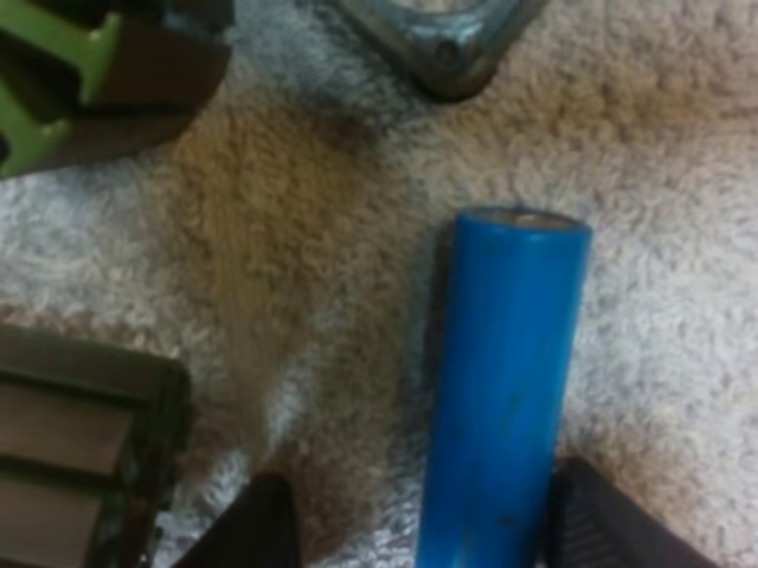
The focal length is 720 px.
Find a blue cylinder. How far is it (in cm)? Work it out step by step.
Position in the image: (519, 259)
Edges: (439, 384), (561, 399)
Span in pixels = √((561 − 439)² + (399 − 384)²) = 123 px
Actual span ≈ 1.6 cm
Distance from the camera = focal length × actual span / span in pixels = 720 × 1.6 / 123 = 9.4 cm
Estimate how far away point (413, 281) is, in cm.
10.2
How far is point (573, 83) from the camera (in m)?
0.095
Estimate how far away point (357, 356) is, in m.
0.105
